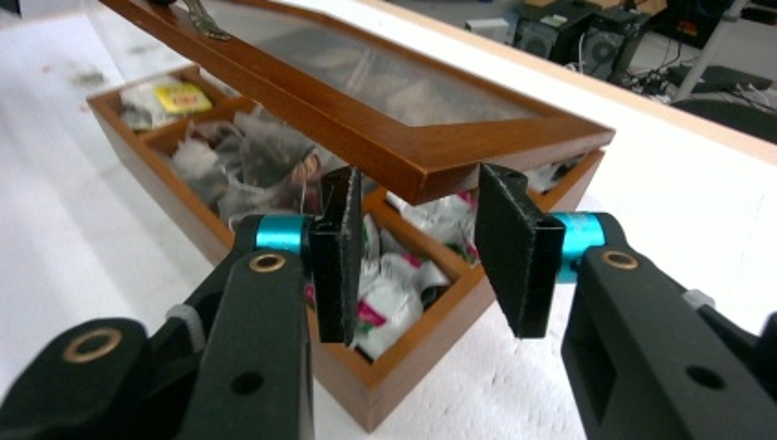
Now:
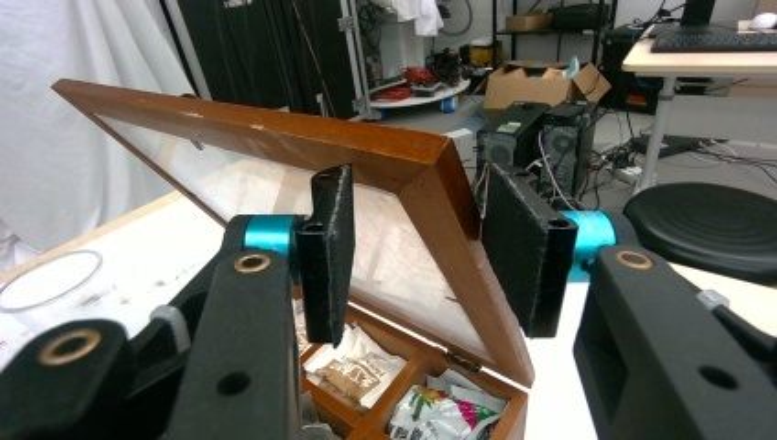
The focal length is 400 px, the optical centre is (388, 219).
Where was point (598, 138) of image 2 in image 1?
[636, 59]
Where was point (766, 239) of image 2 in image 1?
out of view
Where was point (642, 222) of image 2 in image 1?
hidden
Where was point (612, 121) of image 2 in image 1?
[654, 46]
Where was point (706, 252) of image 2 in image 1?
hidden
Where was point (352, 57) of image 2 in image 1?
out of view
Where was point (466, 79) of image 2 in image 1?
out of view
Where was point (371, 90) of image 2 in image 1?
out of view
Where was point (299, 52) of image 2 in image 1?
out of view
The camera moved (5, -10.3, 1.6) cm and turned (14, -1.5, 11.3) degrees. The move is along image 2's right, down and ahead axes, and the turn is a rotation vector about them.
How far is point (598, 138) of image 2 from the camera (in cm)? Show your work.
Match in image 1: (636, 59)
Lens distortion: small
Corrected for the turn = (636, 59) rotated by (-14, 1.5, -11.3) degrees = (606, 120)
Disparity in y = 120 - 138 = -18 px
Pixels from centre = 120 - 219 = -99 px
Depth = (focal length × move down - pixels from centre × move ahead) / disparity = (400 × (-10.3) - (-99) × 1.6) / (-18) = (-4120 - (-158.4)) / (-18) = -3961.6 / (-18) = 220.1 cm
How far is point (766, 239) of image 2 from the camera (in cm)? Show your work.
Match in image 1: out of view, so can't triangulate
Estimated depth ≈ 70.1 cm
